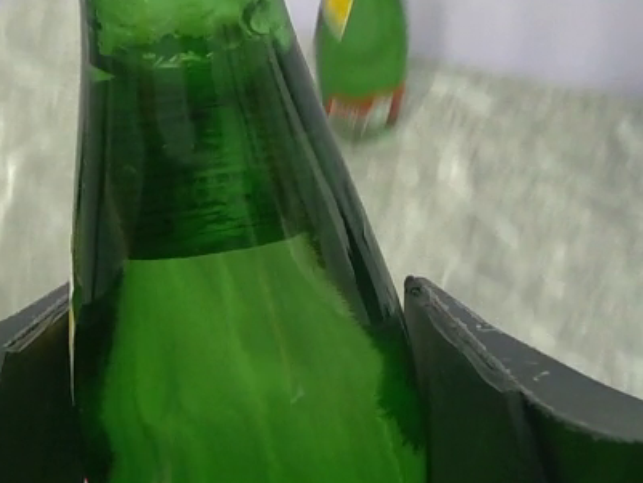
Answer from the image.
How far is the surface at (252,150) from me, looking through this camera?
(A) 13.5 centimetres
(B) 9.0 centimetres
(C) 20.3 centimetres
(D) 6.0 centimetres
B
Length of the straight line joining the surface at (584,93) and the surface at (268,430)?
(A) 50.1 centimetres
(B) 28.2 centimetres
A
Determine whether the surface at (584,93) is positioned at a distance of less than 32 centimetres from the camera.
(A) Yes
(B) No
B
